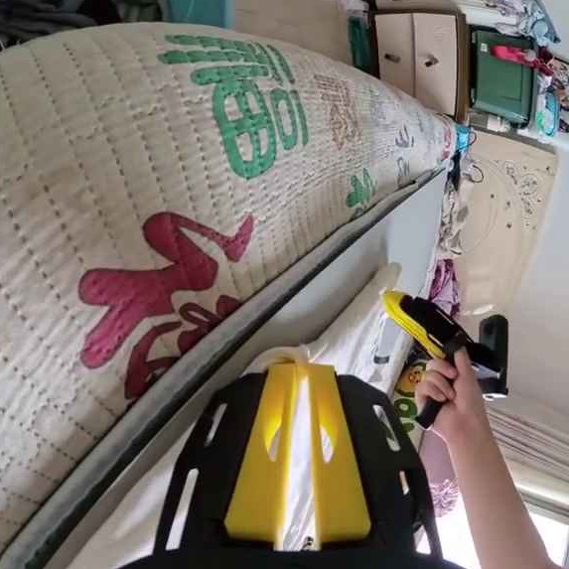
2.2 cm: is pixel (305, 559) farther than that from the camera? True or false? True
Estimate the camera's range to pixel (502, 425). Roughly 171 cm
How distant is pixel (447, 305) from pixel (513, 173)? Roughly 105 cm
